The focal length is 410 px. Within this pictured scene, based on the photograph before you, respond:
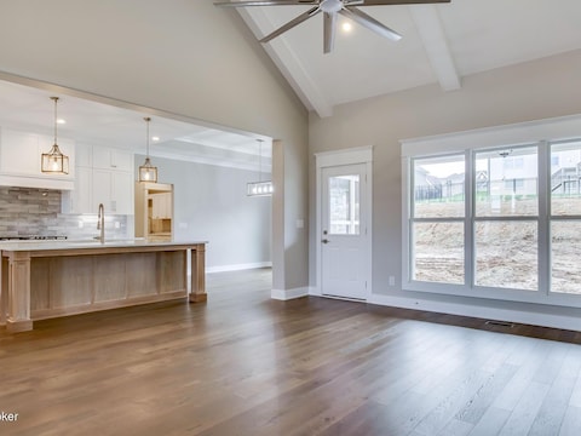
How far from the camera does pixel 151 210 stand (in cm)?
991

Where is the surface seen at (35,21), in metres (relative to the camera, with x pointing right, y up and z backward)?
(-2.20, 1.70, -3.54)

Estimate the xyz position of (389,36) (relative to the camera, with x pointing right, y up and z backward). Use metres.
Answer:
(0.92, 1.69, -3.84)

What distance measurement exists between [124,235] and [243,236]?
3139 millimetres

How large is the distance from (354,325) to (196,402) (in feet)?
7.70

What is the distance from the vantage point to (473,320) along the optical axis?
15.6 ft

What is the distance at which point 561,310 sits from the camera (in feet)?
14.3

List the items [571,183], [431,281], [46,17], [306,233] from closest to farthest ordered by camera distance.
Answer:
[46,17] → [571,183] → [431,281] → [306,233]

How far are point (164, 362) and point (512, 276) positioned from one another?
385 centimetres

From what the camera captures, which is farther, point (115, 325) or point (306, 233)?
point (306, 233)

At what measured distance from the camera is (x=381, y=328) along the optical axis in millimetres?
4336

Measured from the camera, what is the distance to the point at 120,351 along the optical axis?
3561 mm

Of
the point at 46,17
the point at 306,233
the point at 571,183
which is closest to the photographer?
the point at 46,17

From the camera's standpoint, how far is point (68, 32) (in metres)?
3.75

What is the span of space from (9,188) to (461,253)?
696cm

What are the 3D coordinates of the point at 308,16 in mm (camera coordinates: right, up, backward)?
(153, 1753, -3571)

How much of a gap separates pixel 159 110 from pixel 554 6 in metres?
4.13

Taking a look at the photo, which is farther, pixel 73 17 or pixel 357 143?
pixel 357 143

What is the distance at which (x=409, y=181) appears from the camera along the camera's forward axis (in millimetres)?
5457

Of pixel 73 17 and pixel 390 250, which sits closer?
pixel 73 17

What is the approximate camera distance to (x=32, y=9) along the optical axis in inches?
139

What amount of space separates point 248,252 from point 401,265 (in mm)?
5714

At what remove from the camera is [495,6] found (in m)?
4.15
